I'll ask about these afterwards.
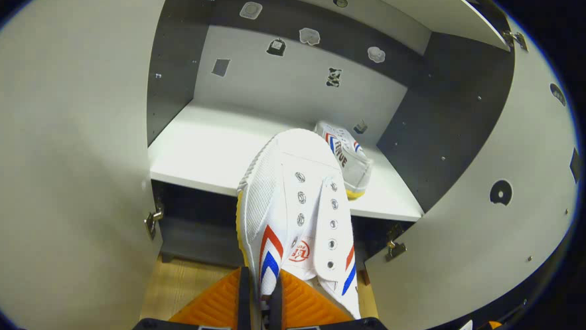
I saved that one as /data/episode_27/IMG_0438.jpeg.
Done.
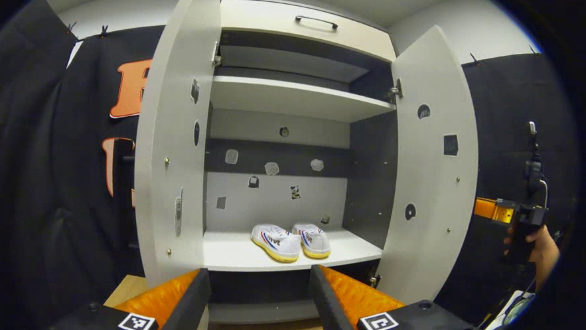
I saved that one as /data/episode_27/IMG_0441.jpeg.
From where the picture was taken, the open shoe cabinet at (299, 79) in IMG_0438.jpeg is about 44.6 cm away.
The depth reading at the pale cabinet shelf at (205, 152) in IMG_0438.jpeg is 30.3 cm.
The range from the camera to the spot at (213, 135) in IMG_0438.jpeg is 34.6 cm.
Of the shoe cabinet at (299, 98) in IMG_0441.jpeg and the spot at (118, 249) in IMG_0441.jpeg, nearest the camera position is the shoe cabinet at (299, 98) in IMG_0441.jpeg.
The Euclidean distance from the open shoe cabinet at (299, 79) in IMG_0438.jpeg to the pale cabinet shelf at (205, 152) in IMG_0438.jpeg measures 28.6 cm.
